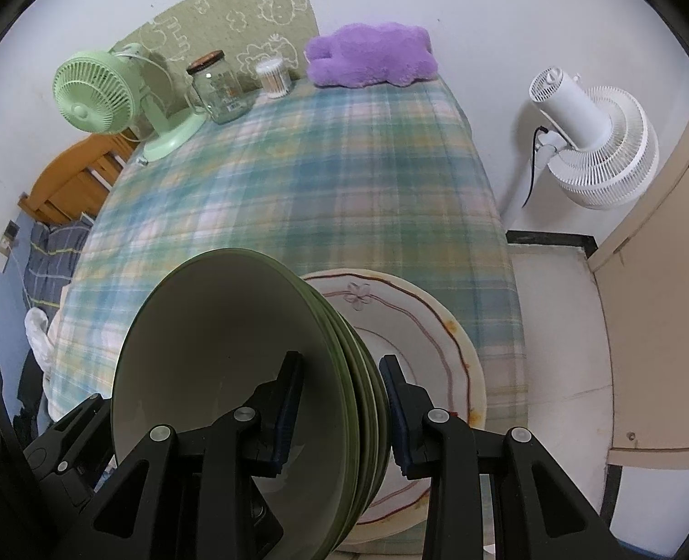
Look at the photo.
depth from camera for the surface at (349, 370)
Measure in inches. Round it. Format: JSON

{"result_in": 3}

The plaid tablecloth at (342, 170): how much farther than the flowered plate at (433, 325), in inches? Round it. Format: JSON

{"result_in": 6}

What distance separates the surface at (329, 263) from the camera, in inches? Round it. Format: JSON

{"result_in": 11}

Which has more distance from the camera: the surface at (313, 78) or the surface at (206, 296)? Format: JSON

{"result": "surface at (313, 78)"}

